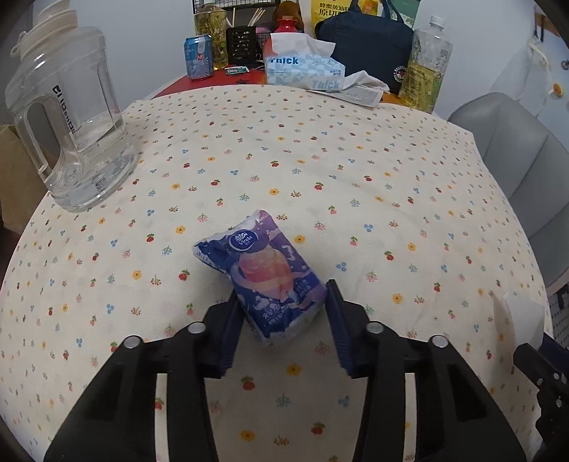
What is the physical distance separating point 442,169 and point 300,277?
0.823ft

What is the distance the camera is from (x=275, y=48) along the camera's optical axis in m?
0.302

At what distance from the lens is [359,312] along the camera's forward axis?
0.297ft

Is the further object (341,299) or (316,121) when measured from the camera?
(316,121)

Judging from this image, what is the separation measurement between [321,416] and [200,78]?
1.975ft

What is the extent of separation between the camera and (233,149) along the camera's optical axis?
0.221m

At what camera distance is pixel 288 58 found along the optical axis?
0.311 meters

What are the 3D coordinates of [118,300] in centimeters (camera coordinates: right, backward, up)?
(-11.5, -12.0, -4.9)

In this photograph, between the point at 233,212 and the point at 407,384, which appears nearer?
the point at 407,384

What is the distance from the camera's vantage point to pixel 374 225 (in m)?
0.168

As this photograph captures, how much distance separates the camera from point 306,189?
7.34 inches

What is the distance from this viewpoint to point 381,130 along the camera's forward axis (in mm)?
272

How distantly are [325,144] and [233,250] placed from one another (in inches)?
6.82

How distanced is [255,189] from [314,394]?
157mm

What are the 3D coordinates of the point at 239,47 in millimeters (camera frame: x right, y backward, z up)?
(-132, -482, 532)

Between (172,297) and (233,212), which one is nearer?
(172,297)

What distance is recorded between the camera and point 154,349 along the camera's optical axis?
0.220ft

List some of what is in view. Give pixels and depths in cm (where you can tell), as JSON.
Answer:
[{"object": "flower-print tablecloth", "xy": [358, 170], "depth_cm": 21.0}, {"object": "white cap", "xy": [55, 24]}]
